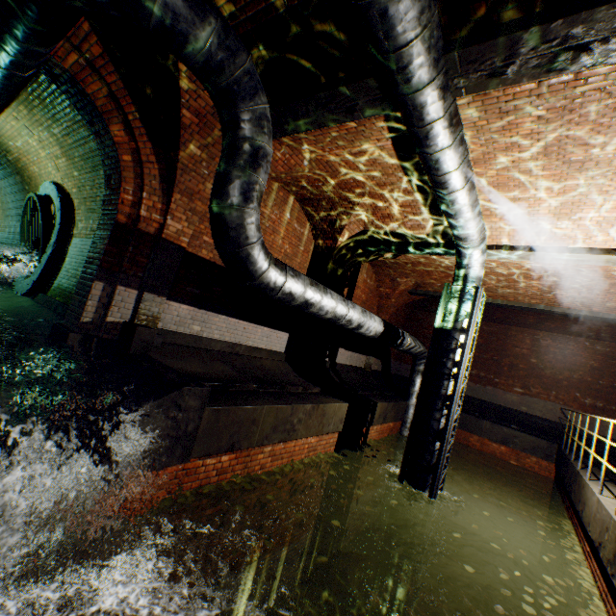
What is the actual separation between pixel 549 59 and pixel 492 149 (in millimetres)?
1950

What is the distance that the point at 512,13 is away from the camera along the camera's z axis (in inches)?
105

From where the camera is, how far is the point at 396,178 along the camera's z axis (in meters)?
6.11

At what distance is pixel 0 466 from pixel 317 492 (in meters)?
6.08

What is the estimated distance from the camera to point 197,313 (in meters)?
6.48

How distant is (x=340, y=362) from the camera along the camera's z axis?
11.7m

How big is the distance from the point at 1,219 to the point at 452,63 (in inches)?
757

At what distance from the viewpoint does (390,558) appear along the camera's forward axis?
21.0ft

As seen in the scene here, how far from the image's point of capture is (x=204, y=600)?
483 centimetres

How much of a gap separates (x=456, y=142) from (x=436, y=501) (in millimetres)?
6791

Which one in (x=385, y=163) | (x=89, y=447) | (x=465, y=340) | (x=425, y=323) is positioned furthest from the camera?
(x=425, y=323)

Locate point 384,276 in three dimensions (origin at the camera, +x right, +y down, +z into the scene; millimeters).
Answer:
(3115, -1273, 12539)

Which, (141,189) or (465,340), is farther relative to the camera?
(465,340)

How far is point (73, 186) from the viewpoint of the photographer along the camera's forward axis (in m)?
8.22

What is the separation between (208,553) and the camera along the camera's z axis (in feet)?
15.5

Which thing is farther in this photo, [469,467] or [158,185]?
[469,467]

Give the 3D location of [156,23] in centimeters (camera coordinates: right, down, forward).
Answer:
(-141, -264, 286)

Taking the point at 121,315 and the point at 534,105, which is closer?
the point at 534,105

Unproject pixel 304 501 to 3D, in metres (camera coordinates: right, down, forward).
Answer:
(-0.07, 4.28, 6.80)

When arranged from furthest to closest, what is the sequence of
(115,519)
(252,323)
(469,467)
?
(469,467) → (252,323) → (115,519)

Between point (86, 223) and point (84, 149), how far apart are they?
172 centimetres

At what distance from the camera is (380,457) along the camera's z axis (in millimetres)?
10320

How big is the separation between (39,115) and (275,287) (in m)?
7.51
